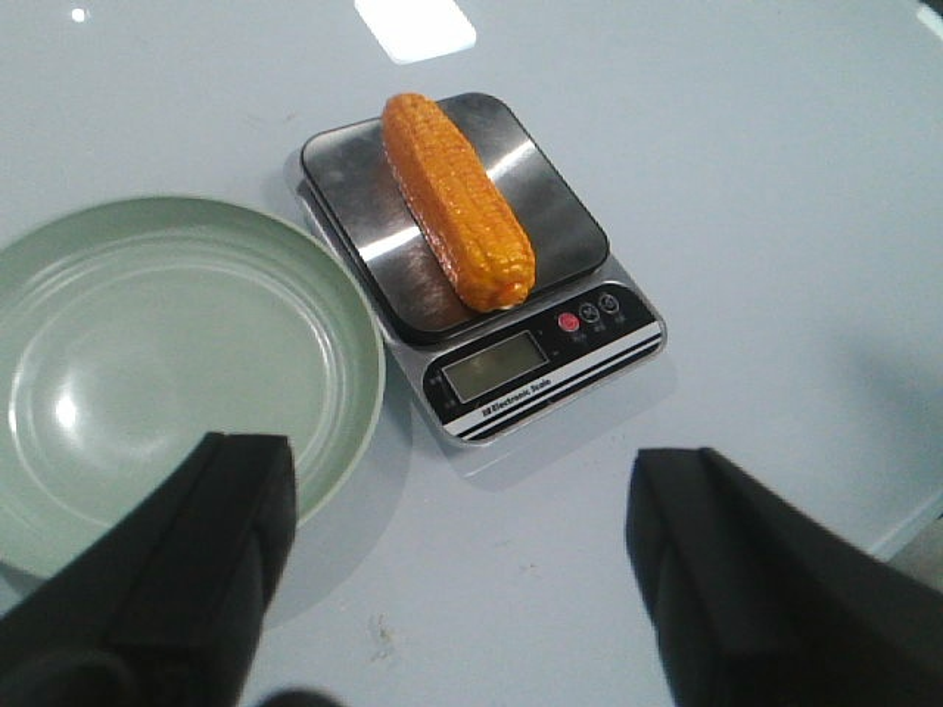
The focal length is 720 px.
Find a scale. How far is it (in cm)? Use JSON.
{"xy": [489, 371], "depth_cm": 36.3}
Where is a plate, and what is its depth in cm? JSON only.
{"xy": [165, 320], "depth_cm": 36.0}
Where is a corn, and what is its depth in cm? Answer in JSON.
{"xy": [473, 231], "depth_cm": 34.2}
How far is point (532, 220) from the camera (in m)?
0.405
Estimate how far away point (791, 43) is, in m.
0.626
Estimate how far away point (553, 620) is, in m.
0.330
